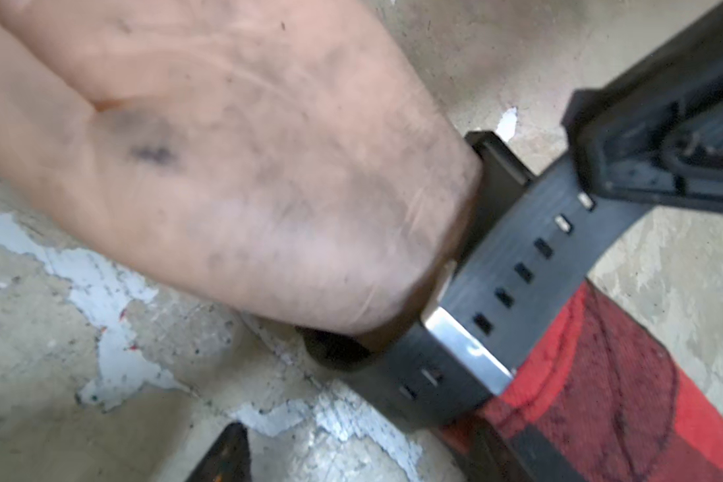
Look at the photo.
**Question:** How far left/right must the TCP travel to sit in line with the palm at <234, 141>?
**Answer:** 2.4 cm to the left

**Question:** Vertical misalignment, gripper frame, to the palm at <234, 141>: how much and which way?
**Answer:** 5.9 cm up

**Question:** How much more must the gripper move forward for its fingers to be level with the palm at <234, 141>?
**Answer:** 1.5 cm

